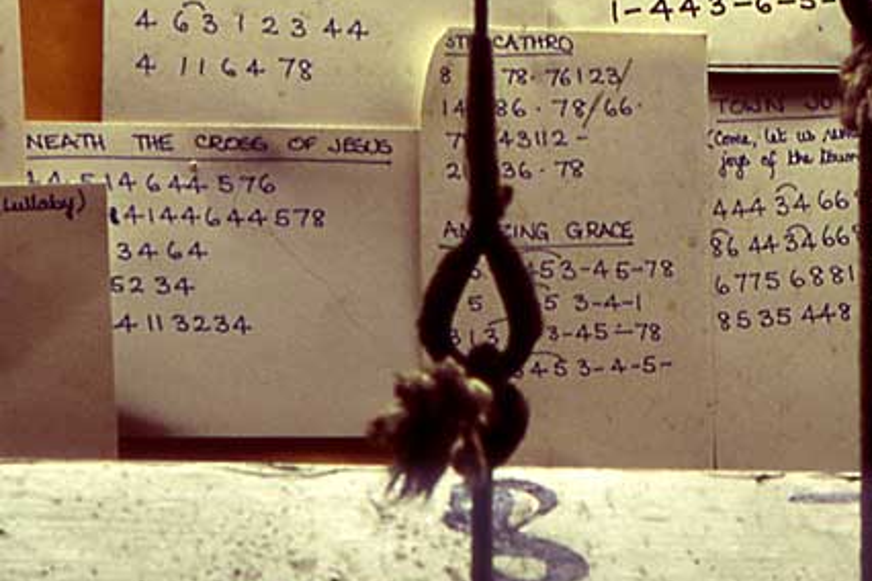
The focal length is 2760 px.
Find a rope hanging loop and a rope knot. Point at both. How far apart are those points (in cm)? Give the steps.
Rope hanging loop: pixel (477, 377), depth ≈ 81.8 cm
Rope knot: pixel (451, 422), depth ≈ 77.6 cm
Difference in the image plane ≈ 1.2 cm
Depth difference = 81.8 - 77.6 = 4.2 cm
Straight-line distance = √(difference in the image plane² + depth difference²) = √(1.2² + 4.2²) = 4.4 cm
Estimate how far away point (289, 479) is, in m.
1.018
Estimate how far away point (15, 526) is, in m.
0.961
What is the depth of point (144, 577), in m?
0.923
